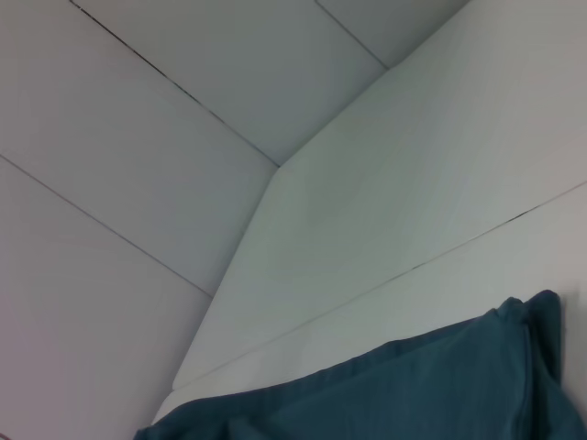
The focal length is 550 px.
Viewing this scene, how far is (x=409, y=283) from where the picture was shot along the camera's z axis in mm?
530

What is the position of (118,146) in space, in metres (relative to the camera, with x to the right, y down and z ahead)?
(-0.363, -0.154, 1.126)

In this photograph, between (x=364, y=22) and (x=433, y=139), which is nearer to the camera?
(x=433, y=139)

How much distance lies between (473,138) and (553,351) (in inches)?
12.65

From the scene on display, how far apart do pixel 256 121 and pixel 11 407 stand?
2.411 ft

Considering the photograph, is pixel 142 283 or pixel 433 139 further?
pixel 142 283

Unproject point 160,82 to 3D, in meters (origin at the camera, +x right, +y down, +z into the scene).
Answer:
(-0.304, -0.308, 1.223)

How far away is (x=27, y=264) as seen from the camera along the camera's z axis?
940mm

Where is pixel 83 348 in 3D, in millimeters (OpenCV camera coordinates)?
(-362, 212, 941)

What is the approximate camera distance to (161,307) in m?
1.053

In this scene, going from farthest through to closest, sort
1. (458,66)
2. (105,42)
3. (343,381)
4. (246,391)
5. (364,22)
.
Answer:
(105,42), (364,22), (458,66), (246,391), (343,381)

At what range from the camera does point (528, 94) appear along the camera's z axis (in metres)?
0.569

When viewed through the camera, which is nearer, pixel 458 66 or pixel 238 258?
pixel 458 66

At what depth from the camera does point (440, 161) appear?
0.640m

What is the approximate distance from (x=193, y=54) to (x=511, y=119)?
0.776 m

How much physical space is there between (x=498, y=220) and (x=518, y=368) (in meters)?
0.157

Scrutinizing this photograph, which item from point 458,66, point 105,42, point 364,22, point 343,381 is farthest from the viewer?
point 105,42

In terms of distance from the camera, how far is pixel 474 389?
37.5 cm

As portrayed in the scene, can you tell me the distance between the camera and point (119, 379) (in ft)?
3.142

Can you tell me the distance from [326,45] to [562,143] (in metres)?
0.678

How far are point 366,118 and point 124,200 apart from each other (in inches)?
19.46

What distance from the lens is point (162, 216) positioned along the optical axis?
44.49 inches

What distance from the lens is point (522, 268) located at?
1.356ft
